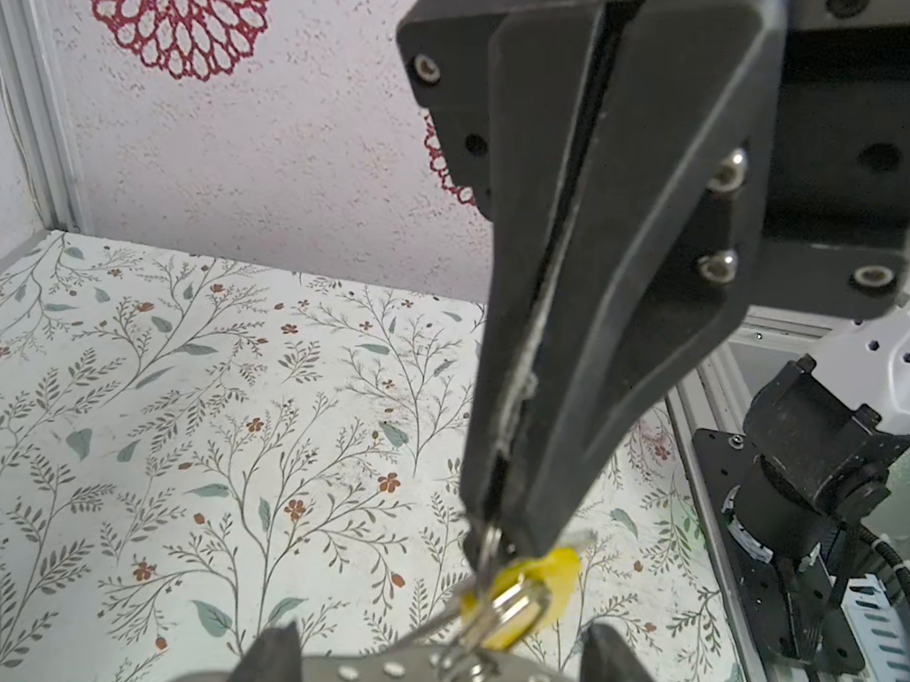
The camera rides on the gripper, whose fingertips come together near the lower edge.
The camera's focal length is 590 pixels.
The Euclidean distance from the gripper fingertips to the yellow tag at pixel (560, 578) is 26 mm.
